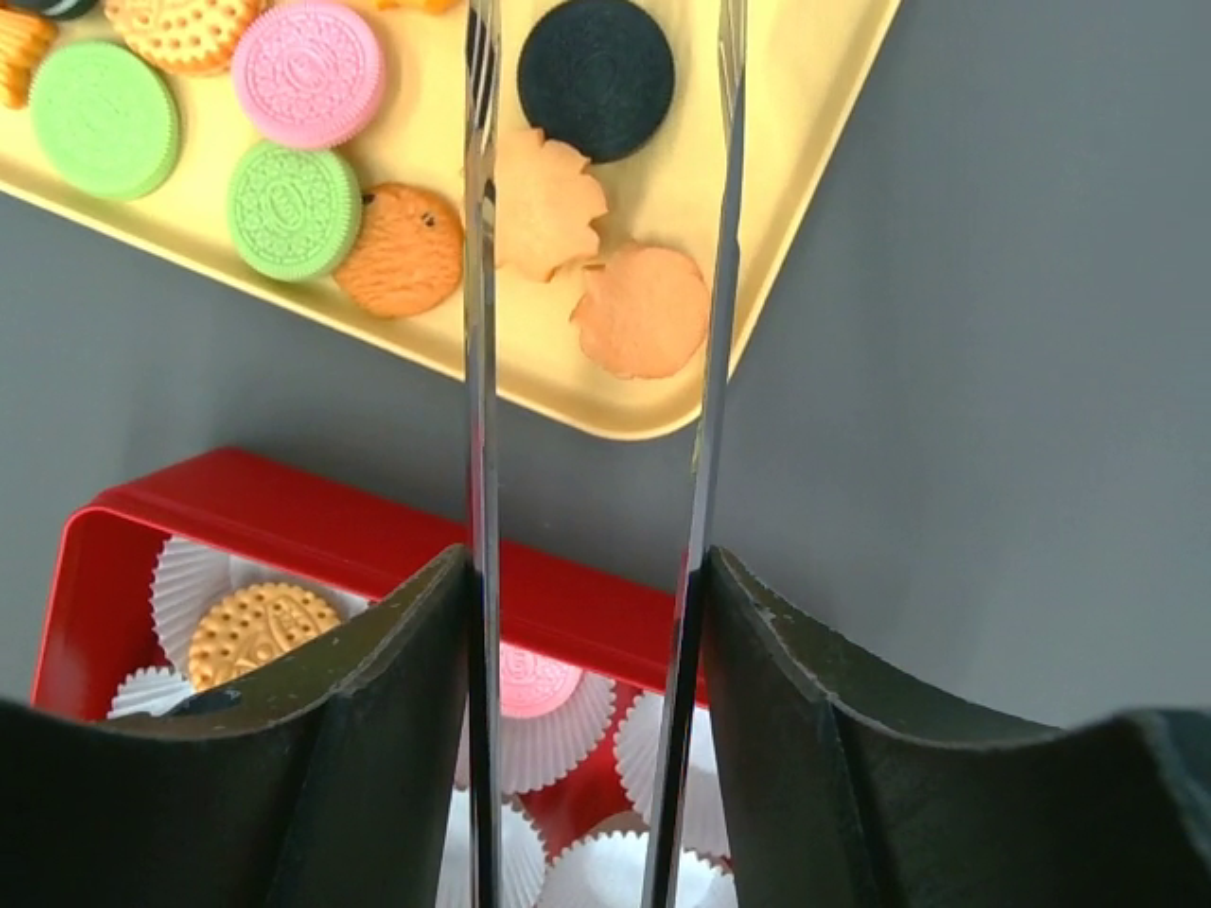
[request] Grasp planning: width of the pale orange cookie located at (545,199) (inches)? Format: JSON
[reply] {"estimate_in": 1.2}
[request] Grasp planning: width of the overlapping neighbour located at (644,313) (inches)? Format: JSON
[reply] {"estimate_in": 1.6}
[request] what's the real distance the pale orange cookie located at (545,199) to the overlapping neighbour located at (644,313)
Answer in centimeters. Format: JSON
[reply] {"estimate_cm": 4.4}
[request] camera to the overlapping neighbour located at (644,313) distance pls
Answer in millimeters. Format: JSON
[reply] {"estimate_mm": 224}
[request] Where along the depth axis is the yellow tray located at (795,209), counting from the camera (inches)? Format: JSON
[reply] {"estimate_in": 8.7}
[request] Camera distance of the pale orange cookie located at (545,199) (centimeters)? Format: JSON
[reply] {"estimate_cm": 21.7}
